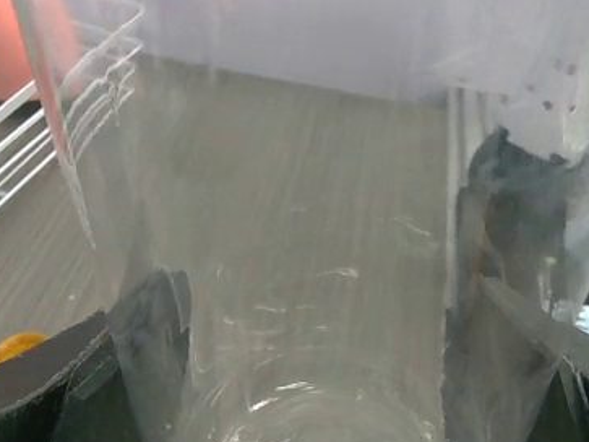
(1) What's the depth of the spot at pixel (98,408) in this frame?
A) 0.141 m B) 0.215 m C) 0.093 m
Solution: C
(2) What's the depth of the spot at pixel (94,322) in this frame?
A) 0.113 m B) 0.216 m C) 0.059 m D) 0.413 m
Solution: A
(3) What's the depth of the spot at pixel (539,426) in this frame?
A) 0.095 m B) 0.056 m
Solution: A
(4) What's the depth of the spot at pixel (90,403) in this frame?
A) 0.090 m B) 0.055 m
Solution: A
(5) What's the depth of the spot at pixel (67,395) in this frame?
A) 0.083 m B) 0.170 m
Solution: A
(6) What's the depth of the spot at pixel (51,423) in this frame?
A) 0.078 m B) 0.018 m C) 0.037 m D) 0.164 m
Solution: A
